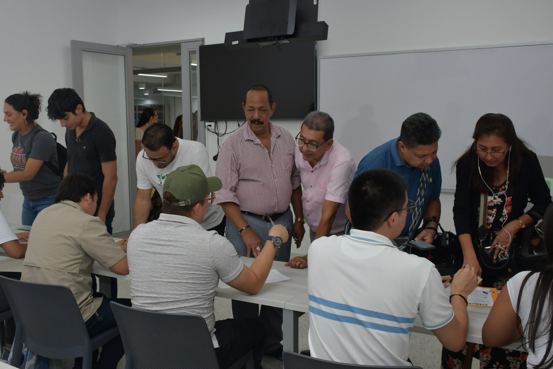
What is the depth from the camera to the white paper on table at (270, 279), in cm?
206.6
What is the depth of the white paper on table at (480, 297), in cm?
178.1
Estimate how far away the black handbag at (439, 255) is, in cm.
211.5
